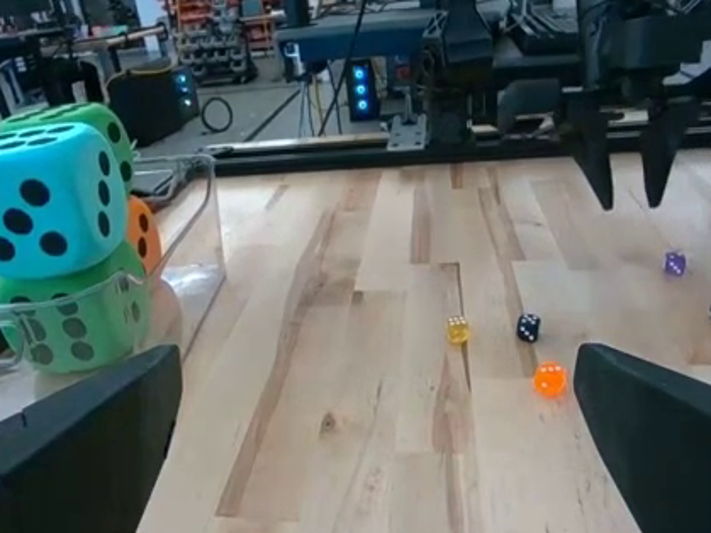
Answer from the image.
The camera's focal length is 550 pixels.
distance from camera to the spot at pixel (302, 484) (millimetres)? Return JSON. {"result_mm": 286}
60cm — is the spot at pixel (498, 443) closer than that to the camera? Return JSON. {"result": true}
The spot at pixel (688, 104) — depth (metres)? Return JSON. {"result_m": 0.42}
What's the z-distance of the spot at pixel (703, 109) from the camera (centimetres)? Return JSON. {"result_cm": 43}
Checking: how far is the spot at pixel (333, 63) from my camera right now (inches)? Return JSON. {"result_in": 45}
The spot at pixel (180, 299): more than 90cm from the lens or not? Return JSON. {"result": false}
